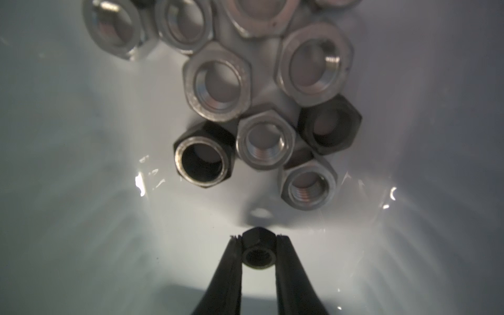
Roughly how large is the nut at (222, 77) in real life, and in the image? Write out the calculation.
Real size ~ 2.5 cm
Edges: (196, 112), (238, 57)
Size in the image = sqrt((238 - 196)**2 + (112 - 57)**2) = 69 px
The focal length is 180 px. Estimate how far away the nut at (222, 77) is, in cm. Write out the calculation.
Distance = focal length * real size / size in the image = 180 * 2.5 / 69 = 6.5 cm
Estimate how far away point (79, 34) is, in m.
0.061
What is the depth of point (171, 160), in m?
0.084
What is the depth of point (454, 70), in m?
0.064
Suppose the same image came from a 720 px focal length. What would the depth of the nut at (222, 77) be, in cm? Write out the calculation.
Distance = focal length * real size / size in the image = 720 * 2.5 / 69 = 26.1 cm
